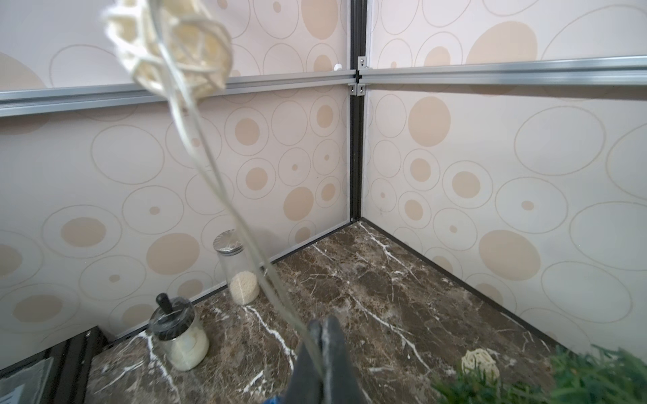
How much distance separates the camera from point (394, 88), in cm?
Around 57.3cm.
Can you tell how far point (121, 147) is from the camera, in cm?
Somewhere near 40.9cm.
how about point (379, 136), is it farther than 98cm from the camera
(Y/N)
N
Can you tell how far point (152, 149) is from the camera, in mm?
The camera is 436mm from point (152, 149).
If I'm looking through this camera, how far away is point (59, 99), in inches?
About 13.3in.
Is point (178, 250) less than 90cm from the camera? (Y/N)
Y
